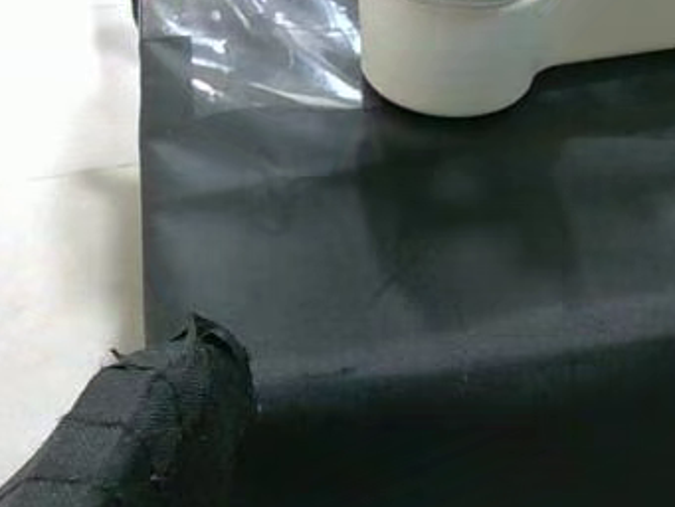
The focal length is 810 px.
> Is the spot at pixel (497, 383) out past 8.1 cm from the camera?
Yes
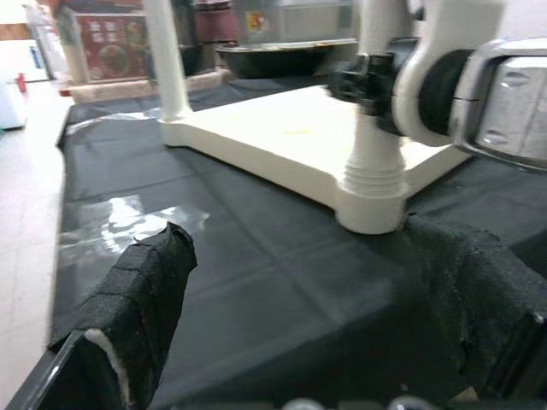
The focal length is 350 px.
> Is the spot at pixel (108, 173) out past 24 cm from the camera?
Yes
